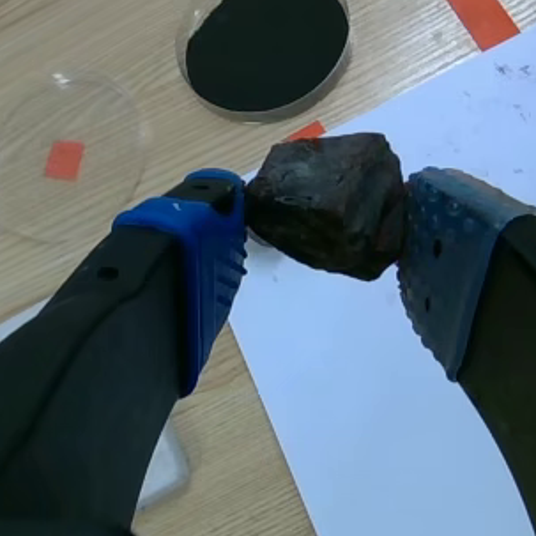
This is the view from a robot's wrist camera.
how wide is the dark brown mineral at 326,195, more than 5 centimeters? no
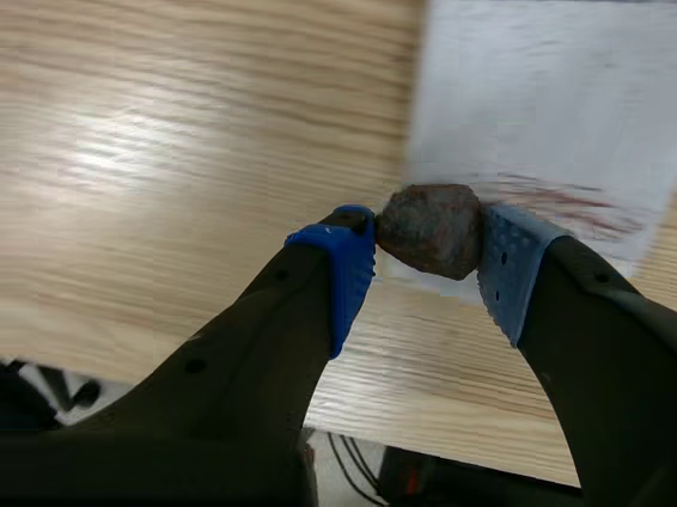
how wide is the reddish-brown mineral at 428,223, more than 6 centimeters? no
